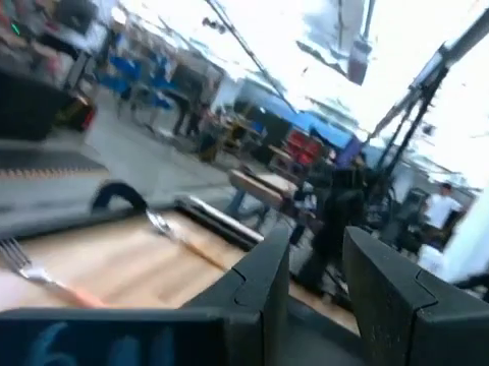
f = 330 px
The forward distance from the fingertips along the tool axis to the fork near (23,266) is 23 cm.
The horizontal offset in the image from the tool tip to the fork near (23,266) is 32 cm left.
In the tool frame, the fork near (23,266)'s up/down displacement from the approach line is 16 cm down.
